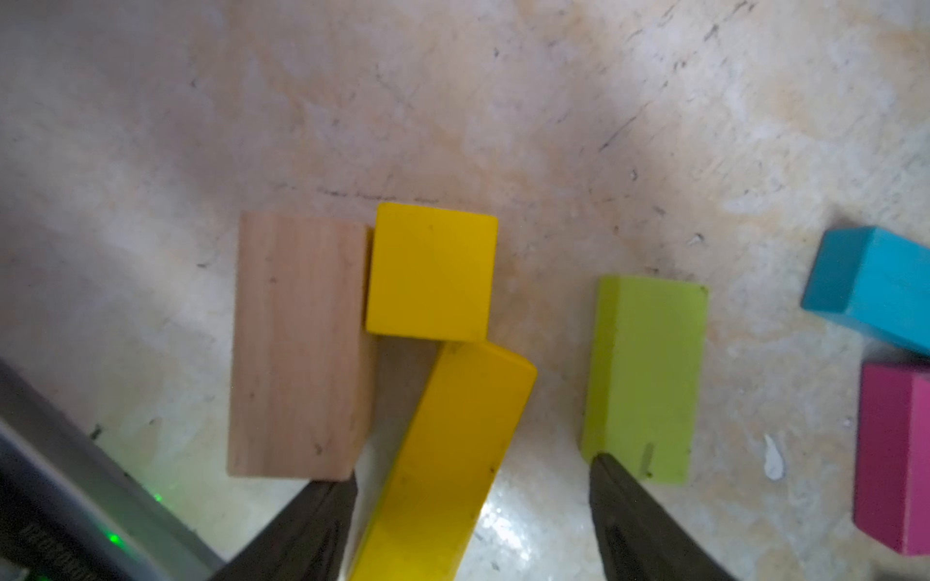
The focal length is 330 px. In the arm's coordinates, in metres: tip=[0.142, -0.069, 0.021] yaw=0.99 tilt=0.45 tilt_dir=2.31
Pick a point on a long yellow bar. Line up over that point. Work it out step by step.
Long yellow bar: pixel (467, 403)
Where the gripper would land: (469, 468)
Error right in the picture ≈ 0.000 m
Error up in the picture ≈ 0.018 m
Picture right, in the arm's axes = (cos(yaw), sin(yaw)) = (cos(0.99), sin(0.99)) = (0.549, 0.836)
Picture up, in the arm's axes = (-sin(yaw), cos(yaw)) = (-0.836, 0.549)
Move = error right × picture right + error up × picture up = 0.000 × (0.549, 0.836) + 0.018 × (-0.836, 0.549) = (-0.015, 0.010) m
Target = tip + move = (0.142, -0.069) + (-0.015, 0.010) = (0.127, -0.059) m
Length of the move = √((-0.015)² + 0.010²) = 0.018 m
Already lined up (within 0.02 m)? 0.018 < 0.02, so yes
